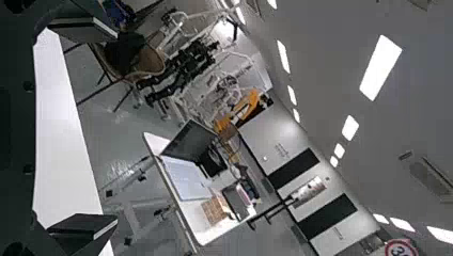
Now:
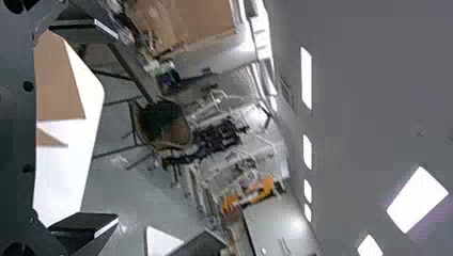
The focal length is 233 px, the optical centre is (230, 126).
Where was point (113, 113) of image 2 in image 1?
[78, 61]
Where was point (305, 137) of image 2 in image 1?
[277, 41]
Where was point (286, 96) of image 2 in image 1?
[251, 1]
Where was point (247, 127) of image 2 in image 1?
[216, 43]
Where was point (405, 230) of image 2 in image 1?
[374, 99]
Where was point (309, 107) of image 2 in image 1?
[275, 7]
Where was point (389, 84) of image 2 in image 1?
out of view
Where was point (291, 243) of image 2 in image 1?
[286, 146]
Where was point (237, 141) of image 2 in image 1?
[210, 60]
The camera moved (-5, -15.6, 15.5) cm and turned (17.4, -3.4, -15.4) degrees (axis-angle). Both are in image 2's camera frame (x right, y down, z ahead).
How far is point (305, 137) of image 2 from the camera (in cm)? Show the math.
Same point in image 1: (277, 41)
Lens distortion: small
Corrected for the turn = (277, 41) rotated by (-17.4, 3.4, 15.4) degrees = (300, 130)
Shift in y = 130 − 137 = -7 px, too small to triangulate
Estimated depth ≈ 550.3 cm
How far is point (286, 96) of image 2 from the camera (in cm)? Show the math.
Same point in image 1: (251, 1)
Lens distortion: small
Corrected for the turn = (251, 1) rotated by (-17.4, 3.4, 15.4) degrees = (283, 91)
Shift in y = 91 − 96 = -5 px, too small to triangulate
Estimated depth ≈ 571.9 cm
